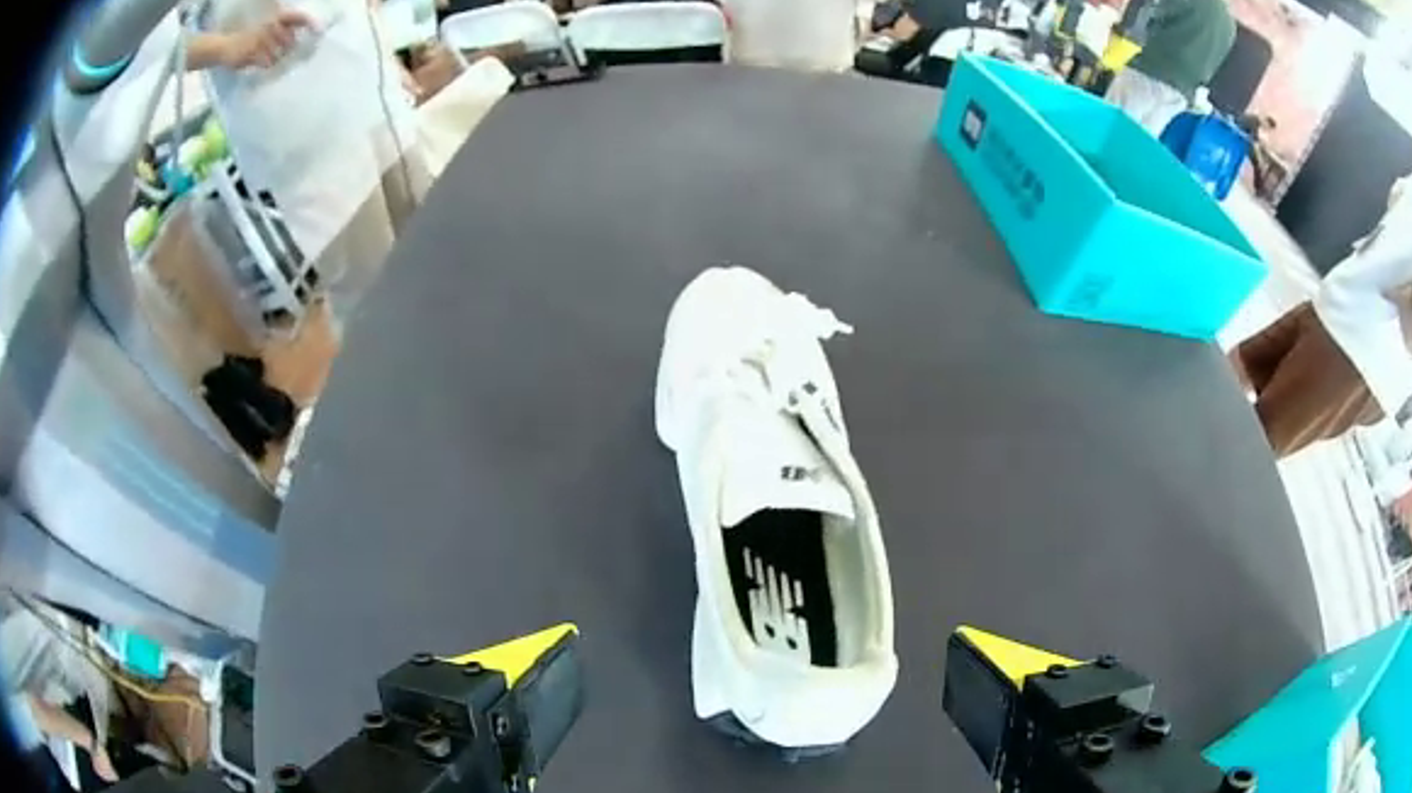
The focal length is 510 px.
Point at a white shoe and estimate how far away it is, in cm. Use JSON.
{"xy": [794, 611], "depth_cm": 23.6}
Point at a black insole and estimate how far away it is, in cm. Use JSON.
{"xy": [777, 543], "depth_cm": 24.8}
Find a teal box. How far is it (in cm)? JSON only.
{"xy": [1113, 234], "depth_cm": 32.9}
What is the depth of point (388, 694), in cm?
6.4
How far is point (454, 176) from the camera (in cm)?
46.7
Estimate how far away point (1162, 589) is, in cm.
29.5
